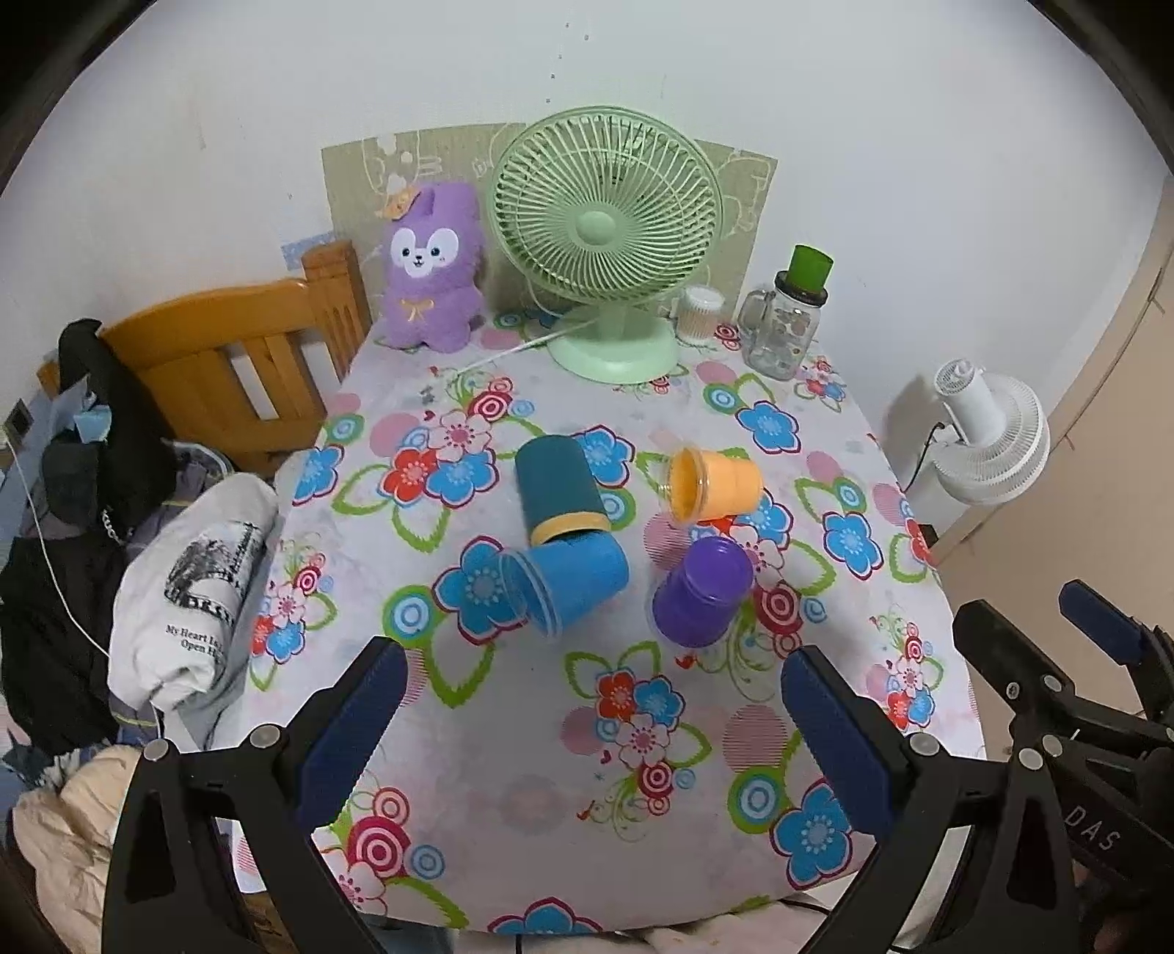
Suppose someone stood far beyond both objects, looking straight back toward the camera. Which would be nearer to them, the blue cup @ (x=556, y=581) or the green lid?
The green lid.
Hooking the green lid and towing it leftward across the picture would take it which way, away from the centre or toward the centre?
Toward the centre.
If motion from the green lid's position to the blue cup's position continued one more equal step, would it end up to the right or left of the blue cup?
Left.
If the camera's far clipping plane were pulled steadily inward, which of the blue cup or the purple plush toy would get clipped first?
The purple plush toy.
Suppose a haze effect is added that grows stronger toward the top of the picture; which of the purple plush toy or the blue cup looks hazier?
The purple plush toy.
